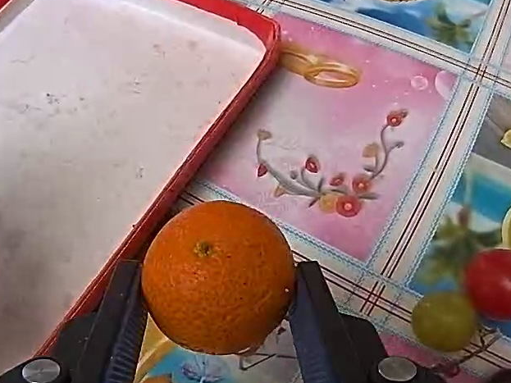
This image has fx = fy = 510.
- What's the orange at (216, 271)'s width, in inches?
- 1.3 in
